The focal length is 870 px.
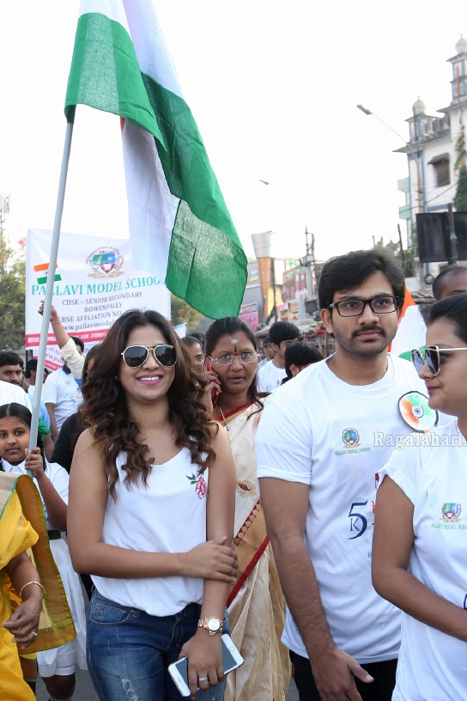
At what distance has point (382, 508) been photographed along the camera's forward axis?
2.13 meters

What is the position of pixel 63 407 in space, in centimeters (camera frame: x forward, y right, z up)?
(768, -152, -51)

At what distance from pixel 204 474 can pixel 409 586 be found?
2.72 feet

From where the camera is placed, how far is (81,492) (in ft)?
8.40

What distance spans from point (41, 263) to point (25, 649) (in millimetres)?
6524

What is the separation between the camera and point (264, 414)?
8.91ft

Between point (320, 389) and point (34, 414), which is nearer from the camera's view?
point (320, 389)

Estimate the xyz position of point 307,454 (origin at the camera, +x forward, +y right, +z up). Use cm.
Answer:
(262, 22, -31)

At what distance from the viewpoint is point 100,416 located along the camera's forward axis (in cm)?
269

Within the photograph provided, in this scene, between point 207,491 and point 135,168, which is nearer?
point 207,491

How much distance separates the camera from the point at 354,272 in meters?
2.70

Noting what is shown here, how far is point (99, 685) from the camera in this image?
252 cm

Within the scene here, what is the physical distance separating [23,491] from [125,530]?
0.57 metres

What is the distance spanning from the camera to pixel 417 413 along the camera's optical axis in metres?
2.65

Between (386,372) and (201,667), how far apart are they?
106 cm

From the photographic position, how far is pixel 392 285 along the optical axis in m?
2.75

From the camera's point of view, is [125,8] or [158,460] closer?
[158,460]

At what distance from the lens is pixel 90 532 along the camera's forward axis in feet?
8.29

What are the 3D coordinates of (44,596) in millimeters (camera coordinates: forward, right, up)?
(3070, -686, -893)

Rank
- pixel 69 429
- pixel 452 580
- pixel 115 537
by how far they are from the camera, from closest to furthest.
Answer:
pixel 452 580, pixel 115 537, pixel 69 429

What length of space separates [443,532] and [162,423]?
103 cm

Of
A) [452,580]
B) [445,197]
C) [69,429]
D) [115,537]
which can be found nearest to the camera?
[452,580]

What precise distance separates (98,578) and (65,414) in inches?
203
